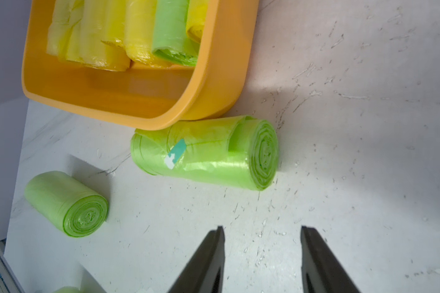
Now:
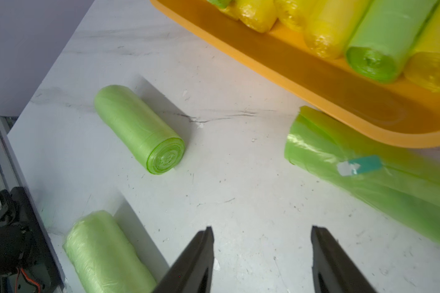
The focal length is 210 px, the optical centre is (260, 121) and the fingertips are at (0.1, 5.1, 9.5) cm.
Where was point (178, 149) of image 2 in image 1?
[97, 205]
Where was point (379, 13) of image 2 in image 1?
[158, 11]
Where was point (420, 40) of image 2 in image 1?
[187, 19]
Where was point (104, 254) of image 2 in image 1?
out of view
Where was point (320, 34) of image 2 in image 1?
[134, 54]
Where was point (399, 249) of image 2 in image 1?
[264, 206]
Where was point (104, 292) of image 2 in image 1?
out of view
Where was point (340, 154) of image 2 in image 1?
[162, 151]
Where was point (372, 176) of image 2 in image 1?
[185, 159]
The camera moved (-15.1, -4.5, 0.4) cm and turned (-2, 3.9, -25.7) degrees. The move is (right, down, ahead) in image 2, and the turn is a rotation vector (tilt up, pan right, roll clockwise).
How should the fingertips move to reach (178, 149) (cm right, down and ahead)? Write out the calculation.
Match in image 1: (97, 205)
Lens distortion: small
Without the rotation = (97, 205) rotated by (2, -3.9, 25.7) degrees = (54, 116)
Shift in x = 54 − 178 = -124 px
Pixels from centre = 54 − 260 = -206 px
Depth = (focal length × move right − pixels from centre × move ahead) / shift = (210 × (-15.1) − (-206) × 0.4) / (-124) = (-3171 − (-82.4)) / (-124) = -3088.6 / (-124) = 24.9 cm
Right of the camera ≈ -9.6 cm
Down from the camera ≈ 3.1 cm
Offset = (right, down, depth) − fingertips = (-9.6, 3.1, 24.9) − (0.1, 5.1, 9.5) = (-9.7, -2.0, 15.4) cm
If I closed now, would that point be between the fingertips? no
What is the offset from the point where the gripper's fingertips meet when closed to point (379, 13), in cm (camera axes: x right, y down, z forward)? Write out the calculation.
Match in image 1: (158, 11)
Lens distortion: small
Without the rotation = (158, 11) rotated by (2, -3.9, 25.7) degrees = (201, -40)
Shift in x = 201 − 379 = -178 px
Pixels from centre = 201 − 260 = -59 px
Depth = (focal length × move right − pixels from centre × move ahead) / shift = (210 × (-15.1) − (-59) × 0.4) / (-178) = (-3171 − (-23.6)) / (-178) = -3147.4 / (-178) = 17.7 cm
Right of the camera ≈ 10.1 cm
Down from the camera ≈ -8.5 cm
Offset = (right, down, depth) − fingertips = (10.1, -8.5, 17.7) − (0.1, 5.1, 9.5) = (10.0, -13.6, 8.2) cm
If I closed now, would that point be between the fingertips? no
